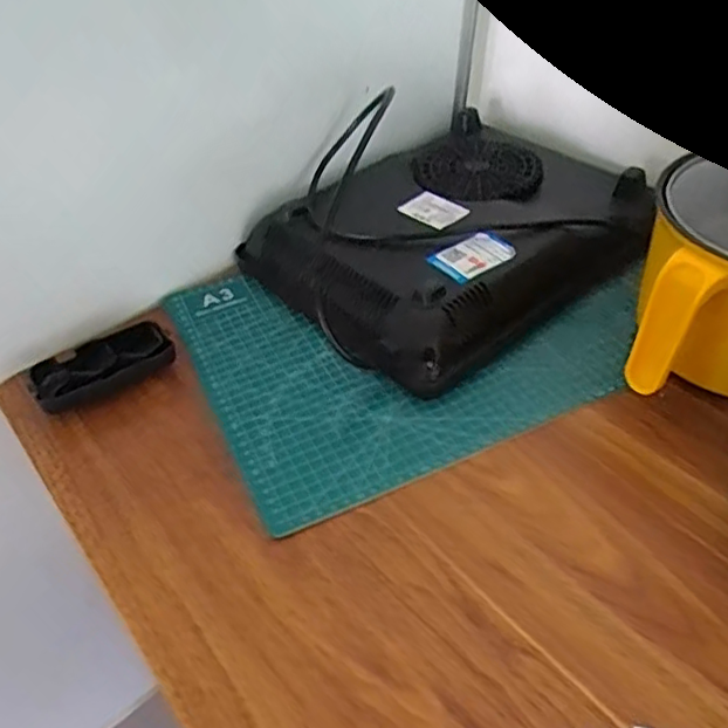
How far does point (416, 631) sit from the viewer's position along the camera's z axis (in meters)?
0.41

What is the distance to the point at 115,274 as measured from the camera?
60.2 centimetres

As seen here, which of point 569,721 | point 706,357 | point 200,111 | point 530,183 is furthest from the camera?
point 530,183

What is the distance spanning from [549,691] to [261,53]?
1.831 ft

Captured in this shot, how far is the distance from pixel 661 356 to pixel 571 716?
240 mm

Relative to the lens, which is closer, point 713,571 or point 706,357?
point 713,571

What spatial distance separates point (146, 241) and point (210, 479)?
0.23 m

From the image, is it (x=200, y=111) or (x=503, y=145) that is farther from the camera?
(x=503, y=145)

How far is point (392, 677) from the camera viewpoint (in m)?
0.39

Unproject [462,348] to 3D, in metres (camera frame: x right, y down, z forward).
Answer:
(0.077, -0.012, 0.554)

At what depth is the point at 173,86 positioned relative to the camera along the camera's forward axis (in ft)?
1.80

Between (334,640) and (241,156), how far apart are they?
1.495 ft

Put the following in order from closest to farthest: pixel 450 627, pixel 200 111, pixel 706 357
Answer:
pixel 450 627 → pixel 706 357 → pixel 200 111

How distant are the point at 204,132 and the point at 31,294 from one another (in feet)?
0.66

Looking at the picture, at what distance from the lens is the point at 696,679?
0.38 meters

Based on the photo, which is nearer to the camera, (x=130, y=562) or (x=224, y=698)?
(x=224, y=698)

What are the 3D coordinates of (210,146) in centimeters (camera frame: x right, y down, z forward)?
(-13.6, -19.2, 63.0)

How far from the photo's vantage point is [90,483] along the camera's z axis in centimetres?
50.7

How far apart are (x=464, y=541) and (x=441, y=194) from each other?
35.4 cm

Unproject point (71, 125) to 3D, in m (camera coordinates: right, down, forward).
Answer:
(-0.182, -0.149, 0.446)

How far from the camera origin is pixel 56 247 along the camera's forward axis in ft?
1.69

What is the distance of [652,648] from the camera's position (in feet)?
1.30

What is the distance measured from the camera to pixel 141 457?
52.4 centimetres
